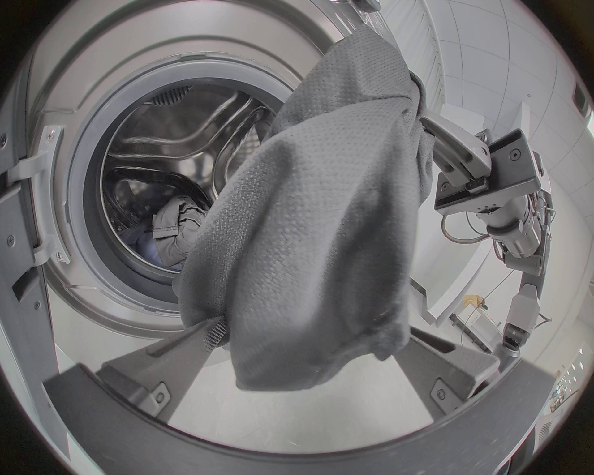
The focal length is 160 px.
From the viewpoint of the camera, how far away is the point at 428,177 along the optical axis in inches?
3.36

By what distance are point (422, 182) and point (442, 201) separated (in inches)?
3.01

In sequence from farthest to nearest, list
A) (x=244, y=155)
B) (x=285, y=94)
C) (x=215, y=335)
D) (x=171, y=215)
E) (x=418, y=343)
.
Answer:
(x=244, y=155)
(x=171, y=215)
(x=285, y=94)
(x=215, y=335)
(x=418, y=343)

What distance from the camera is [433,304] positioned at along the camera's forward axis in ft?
4.107

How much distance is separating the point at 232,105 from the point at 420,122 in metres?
0.419

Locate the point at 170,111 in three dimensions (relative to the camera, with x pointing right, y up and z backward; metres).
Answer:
(-0.281, 0.279, -0.237)

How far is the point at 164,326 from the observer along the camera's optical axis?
18.9 centimetres

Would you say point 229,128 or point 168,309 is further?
point 229,128

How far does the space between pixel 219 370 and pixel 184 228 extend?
41.8 cm

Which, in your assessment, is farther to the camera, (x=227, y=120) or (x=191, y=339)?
(x=227, y=120)

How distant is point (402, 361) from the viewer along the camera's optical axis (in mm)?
60

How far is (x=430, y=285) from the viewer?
1.727m

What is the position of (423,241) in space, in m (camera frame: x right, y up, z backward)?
(1.697, -0.064, -1.809)

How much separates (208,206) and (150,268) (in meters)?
0.261

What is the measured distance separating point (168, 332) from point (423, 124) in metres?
0.408

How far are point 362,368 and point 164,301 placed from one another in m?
0.807

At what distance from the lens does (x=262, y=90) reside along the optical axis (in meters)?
0.111

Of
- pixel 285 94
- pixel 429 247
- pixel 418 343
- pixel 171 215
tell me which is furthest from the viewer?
pixel 429 247

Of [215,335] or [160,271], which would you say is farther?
[160,271]

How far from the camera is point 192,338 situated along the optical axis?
0.062m

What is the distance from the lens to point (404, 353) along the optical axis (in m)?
0.061

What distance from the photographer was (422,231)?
5.793 ft

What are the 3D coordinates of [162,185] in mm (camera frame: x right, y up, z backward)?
(-335, 129, -316)
